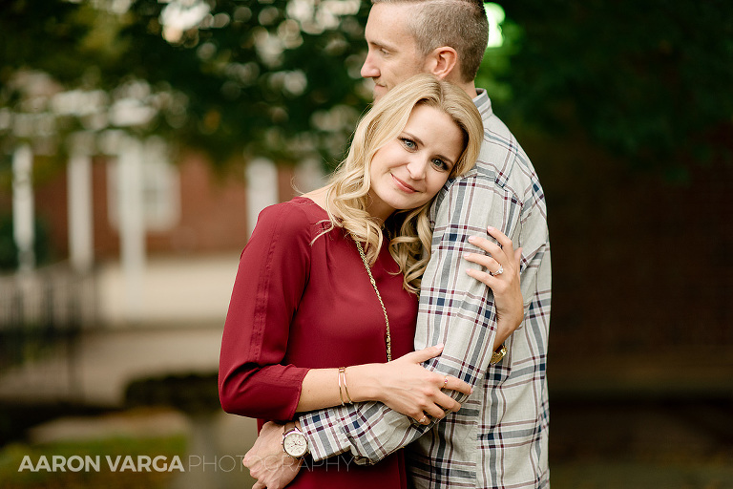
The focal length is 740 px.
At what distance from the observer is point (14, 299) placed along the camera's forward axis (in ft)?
30.3

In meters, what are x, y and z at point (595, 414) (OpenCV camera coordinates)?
(2.37, 1.76, 7.72)

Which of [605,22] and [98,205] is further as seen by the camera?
[98,205]

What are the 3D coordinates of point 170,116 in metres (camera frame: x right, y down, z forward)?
(-1.83, -1.19, 6.97)

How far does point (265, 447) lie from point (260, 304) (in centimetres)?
40

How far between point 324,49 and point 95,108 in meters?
3.70

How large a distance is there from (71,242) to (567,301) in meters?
17.0

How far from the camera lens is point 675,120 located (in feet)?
17.2

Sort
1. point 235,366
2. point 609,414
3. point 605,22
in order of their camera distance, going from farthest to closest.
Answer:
point 609,414 > point 605,22 > point 235,366

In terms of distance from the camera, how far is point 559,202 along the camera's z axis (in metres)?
8.59

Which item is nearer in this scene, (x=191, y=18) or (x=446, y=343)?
(x=446, y=343)

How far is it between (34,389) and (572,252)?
630 cm

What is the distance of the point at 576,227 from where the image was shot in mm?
8625

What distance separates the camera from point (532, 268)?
88.5 inches

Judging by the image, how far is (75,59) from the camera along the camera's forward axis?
20.7ft

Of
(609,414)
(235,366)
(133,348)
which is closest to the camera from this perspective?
(235,366)

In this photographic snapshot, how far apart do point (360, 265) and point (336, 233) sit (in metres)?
0.11

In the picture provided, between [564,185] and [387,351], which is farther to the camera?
[564,185]

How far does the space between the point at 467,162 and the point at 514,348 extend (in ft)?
1.88

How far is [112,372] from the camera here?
950cm

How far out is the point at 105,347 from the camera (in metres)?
11.2

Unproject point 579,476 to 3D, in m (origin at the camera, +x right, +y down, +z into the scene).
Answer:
(1.76, 1.91, 6.14)

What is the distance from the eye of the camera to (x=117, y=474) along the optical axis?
18.8 ft
